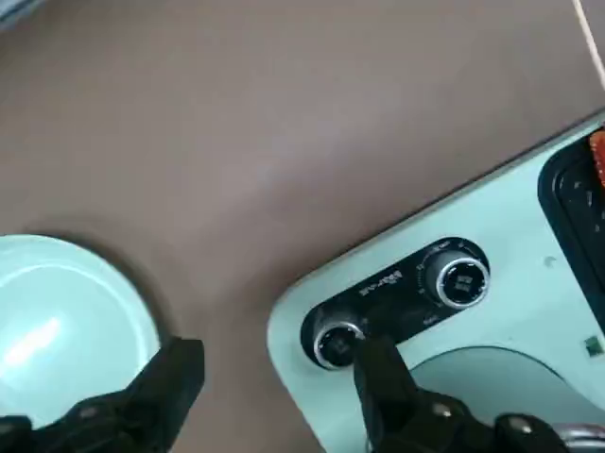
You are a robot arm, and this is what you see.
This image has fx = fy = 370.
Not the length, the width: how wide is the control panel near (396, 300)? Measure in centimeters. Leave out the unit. 4.8
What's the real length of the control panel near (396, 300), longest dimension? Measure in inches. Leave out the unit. 5.0
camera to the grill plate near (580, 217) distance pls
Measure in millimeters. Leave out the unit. 223
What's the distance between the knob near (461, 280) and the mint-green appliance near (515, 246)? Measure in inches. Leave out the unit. 1.9
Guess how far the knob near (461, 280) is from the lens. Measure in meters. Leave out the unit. 0.209
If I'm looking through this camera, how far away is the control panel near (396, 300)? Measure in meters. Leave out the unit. 0.228
